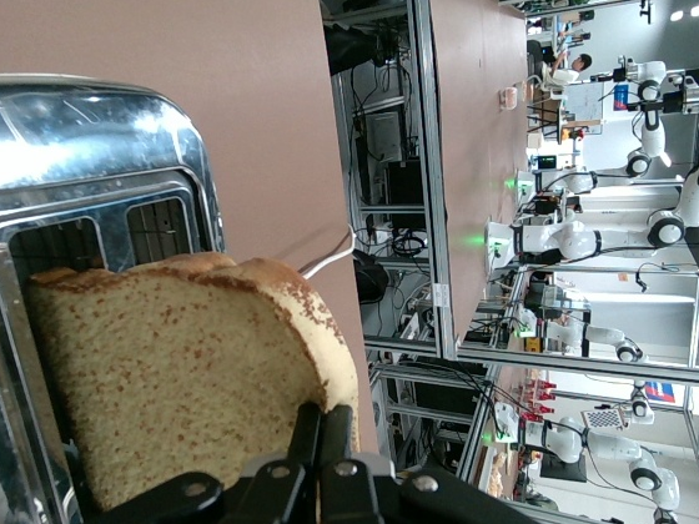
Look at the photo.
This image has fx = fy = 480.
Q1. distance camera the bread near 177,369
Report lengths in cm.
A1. 17.6 cm

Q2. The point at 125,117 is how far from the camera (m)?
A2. 0.216 m

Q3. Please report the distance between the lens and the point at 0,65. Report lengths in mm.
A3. 332 mm

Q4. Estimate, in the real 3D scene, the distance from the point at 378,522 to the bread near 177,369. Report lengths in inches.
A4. 4.3 in

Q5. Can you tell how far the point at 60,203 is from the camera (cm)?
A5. 19.2 cm

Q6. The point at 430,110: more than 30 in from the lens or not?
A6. Yes

